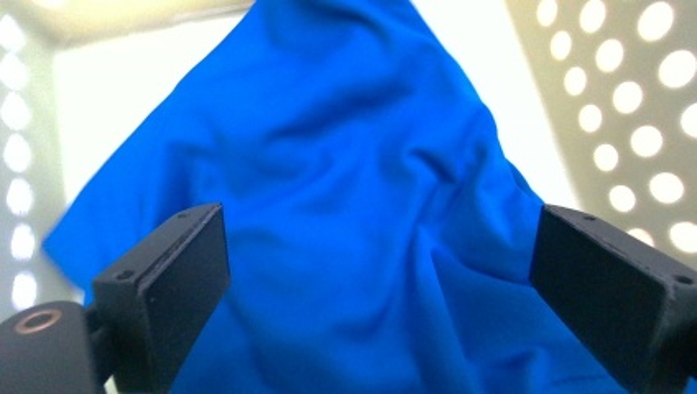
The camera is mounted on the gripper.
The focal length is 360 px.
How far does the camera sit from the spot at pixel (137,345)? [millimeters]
60
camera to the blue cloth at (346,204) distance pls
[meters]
0.131
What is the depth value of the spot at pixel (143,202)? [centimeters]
12.3
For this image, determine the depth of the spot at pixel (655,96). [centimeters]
10.3
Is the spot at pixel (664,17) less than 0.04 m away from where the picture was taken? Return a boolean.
False
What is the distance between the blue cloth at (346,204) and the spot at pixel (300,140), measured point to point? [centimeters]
3.2
